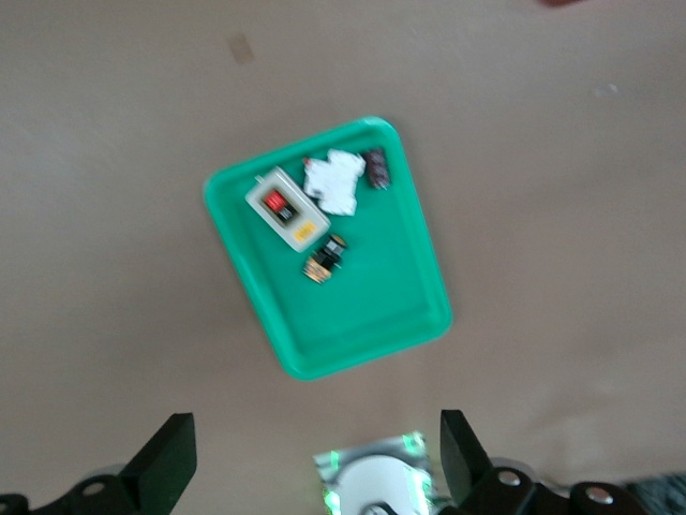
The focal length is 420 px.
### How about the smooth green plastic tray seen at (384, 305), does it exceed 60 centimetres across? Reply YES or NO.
NO.

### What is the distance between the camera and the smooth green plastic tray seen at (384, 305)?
About 0.625 metres.

